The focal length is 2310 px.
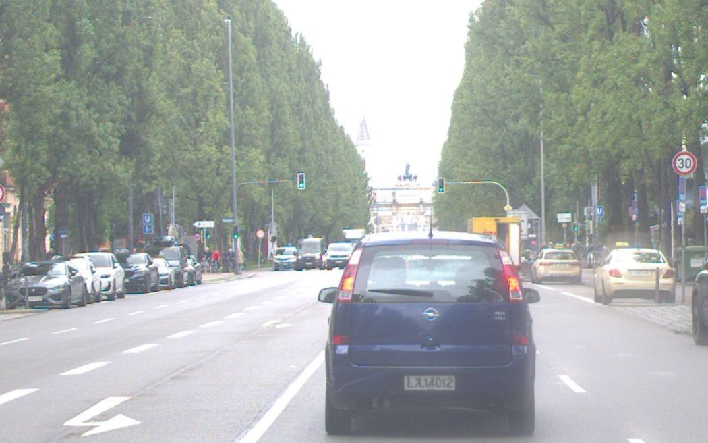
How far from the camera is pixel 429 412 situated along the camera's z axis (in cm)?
1816

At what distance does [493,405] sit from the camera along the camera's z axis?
17836 millimetres

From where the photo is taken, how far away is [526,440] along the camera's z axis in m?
17.7

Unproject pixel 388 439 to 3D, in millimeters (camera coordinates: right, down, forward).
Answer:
(260, 1660, 17725)

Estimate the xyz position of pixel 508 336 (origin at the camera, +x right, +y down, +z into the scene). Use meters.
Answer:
(1.16, 0.86, 17.37)

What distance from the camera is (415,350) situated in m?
17.4

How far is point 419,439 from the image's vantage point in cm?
1780

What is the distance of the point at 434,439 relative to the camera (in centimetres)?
1781

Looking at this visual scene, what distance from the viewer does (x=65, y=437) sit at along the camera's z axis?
18.2m

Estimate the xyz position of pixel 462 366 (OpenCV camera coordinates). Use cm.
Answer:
(82, 108, 1736)

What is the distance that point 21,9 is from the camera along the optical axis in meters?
73.1

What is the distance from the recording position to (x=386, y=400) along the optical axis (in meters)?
17.5
